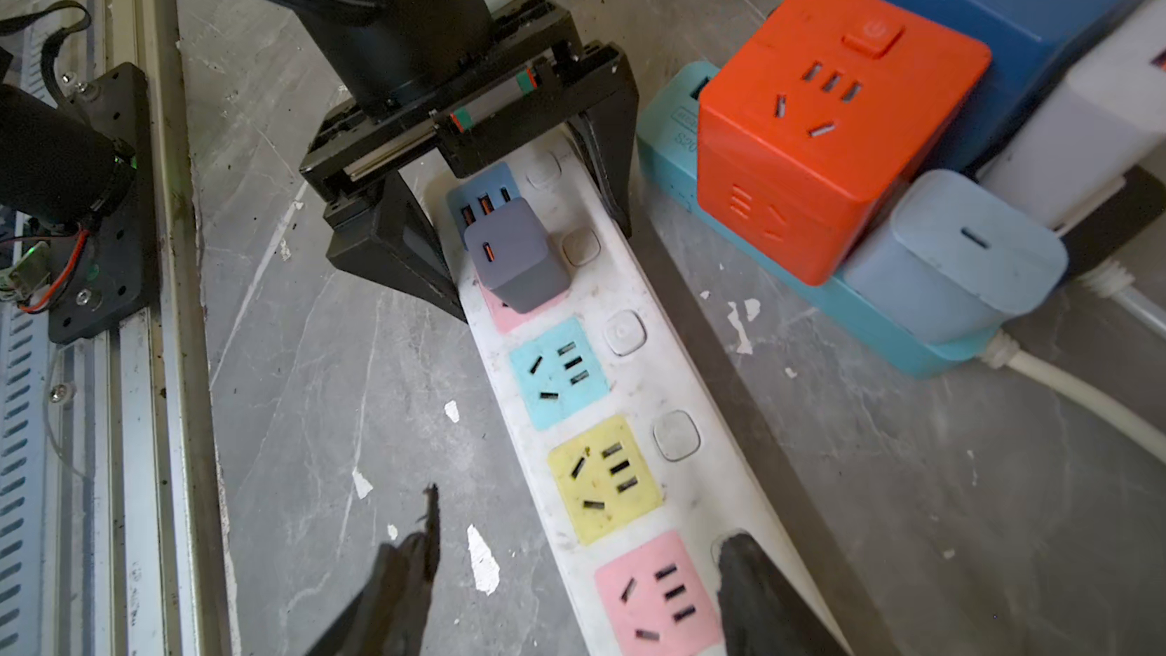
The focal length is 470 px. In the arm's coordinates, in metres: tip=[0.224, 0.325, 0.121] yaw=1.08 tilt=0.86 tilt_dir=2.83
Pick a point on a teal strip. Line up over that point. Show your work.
Teal strip: at (676, 145)
Where the gripper would land: (616, 529)
Error right in the image: about 0.033 m
Error up in the image: about 0.147 m
Image right, in the arm's axes = (cos(yaw), sin(yaw)) = (cos(1.08), sin(1.08)) = (0.471, 0.882)
Image up, in the arm's axes = (-sin(yaw), cos(yaw)) = (-0.882, 0.471)
Move = error right * image right + error up * image up = 0.033 * (0.471, 0.882) + 0.147 * (-0.882, 0.471) = (-0.114, 0.098) m
Target = tip + move = (0.224, 0.325) + (-0.114, 0.098) = (0.110, 0.423) m
Distance to move = sqrt((-0.114)^2 + 0.098^2) = 0.150 m
Lined up already (within 0.02 m)? 0.150 >= 0.02, so no
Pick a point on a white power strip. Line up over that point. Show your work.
White power strip: at (697, 485)
Where the gripper would land: (616, 529)
Error right in the image: about 0.030 m
Error up in the image: about 0.014 m
Image right, in the arm's axes = (cos(yaw), sin(yaw)) = (cos(1.08), sin(1.08)) = (0.471, 0.882)
Image up, in the arm's axes = (-sin(yaw), cos(yaw)) = (-0.882, 0.471)
Move = error right * image right + error up * image up = 0.030 * (0.471, 0.882) + 0.014 * (-0.882, 0.471) = (0.002, 0.033) m
Target = tip + move = (0.224, 0.325) + (0.002, 0.033) = (0.226, 0.358) m
Distance to move = sqrt(0.002^2 + 0.033^2) = 0.033 m
Lined up already (within 0.02 m)? 0.033 >= 0.02, so no
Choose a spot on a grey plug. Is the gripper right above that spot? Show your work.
Grey plug: at (518, 257)
Where the gripper would land: (616, 529)
Error right in the image: about -0.029 m
Error up in the image: about 0.086 m
Image right, in the arm's axes = (cos(yaw), sin(yaw)) = (cos(1.08), sin(1.08)) = (0.471, 0.882)
Image up, in the arm's axes = (-sin(yaw), cos(yaw)) = (-0.882, 0.471)
Move = error right * image right + error up * image up = -0.029 * (0.471, 0.882) + 0.086 * (-0.882, 0.471) = (-0.090, 0.015) m
Target = tip + move = (0.224, 0.325) + (-0.090, 0.015) = (0.134, 0.340) m
Distance to move = sqrt((-0.090)^2 + 0.015^2) = 0.091 m
Lined up (within 0.02 m)? 0.091 >= 0.02, so no
